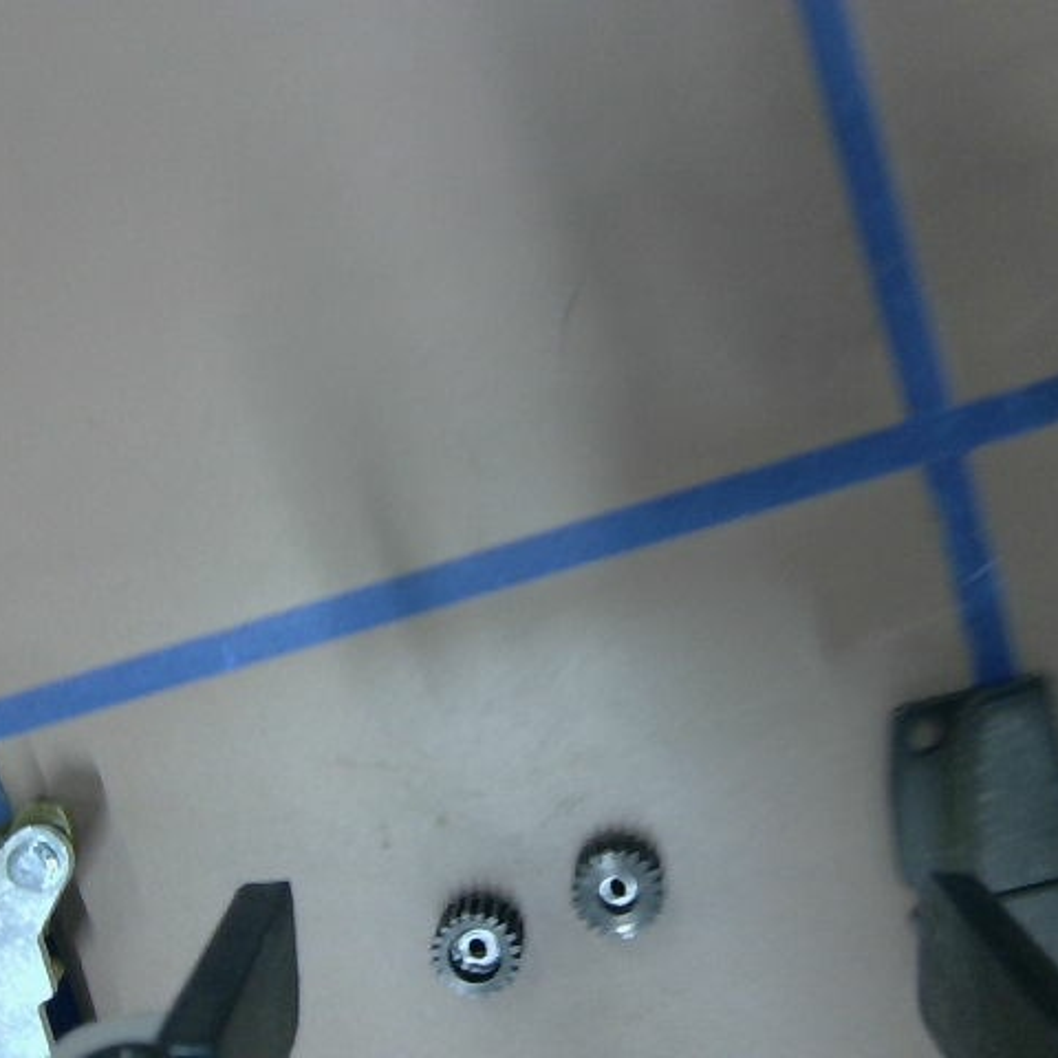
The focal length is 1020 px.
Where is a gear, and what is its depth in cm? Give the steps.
Position in the image: (479, 942)
Endpoints: (477, 893), (477, 992)
Size in pixels = 992 - 893 = 99 px
True size ~ 2.6 cm
Distance from the camera = focal length * true size / size in pixels = 1020 * 2.6 / 99 = 26.8 cm
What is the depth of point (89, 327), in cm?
25.2
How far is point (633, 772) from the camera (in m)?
0.249
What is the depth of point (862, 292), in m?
0.233
